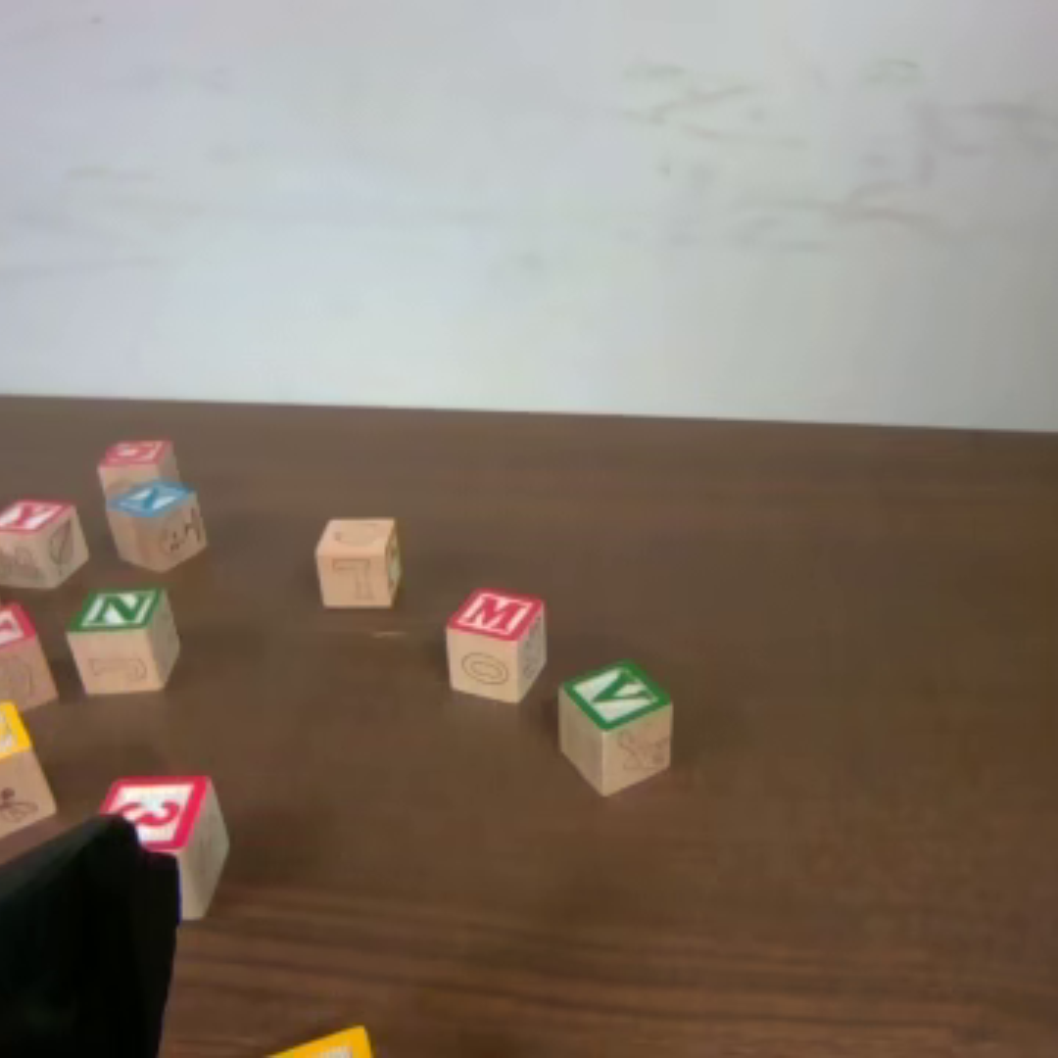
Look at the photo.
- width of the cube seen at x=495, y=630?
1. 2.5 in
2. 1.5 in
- 2. 1.5 in
